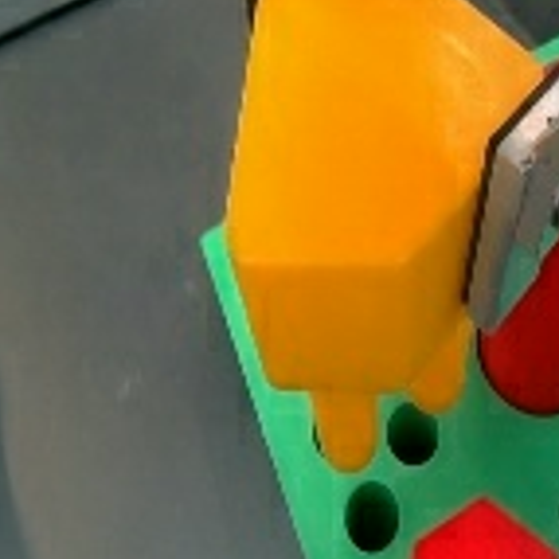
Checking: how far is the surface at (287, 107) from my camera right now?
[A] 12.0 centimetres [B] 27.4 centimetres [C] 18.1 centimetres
[A]
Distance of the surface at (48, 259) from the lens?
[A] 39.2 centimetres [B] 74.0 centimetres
[A]
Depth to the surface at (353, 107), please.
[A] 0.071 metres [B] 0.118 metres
[B]
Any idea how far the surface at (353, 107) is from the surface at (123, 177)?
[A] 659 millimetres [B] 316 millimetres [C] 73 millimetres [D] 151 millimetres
[B]
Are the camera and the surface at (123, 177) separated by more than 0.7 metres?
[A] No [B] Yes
[A]
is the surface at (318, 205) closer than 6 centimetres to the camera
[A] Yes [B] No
[B]
